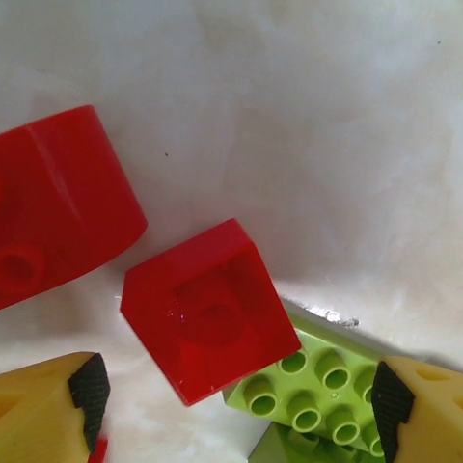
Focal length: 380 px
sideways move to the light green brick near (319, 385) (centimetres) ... 2.5 right
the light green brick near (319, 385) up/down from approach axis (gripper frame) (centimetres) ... 2.0 down
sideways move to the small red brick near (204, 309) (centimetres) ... 0.8 left
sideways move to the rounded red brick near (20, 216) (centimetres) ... 4.2 left
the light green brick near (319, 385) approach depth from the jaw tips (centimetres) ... 1.5
